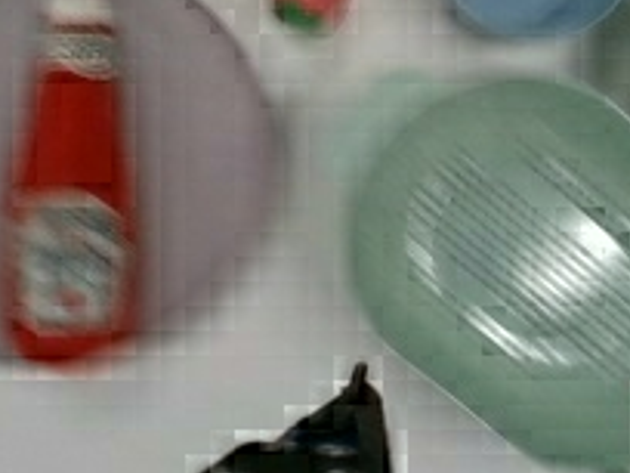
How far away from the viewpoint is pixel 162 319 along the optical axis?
548 millimetres

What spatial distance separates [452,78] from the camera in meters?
0.576

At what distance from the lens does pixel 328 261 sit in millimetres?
574

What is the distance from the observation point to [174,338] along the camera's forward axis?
57.1 cm

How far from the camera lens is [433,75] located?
0.575m
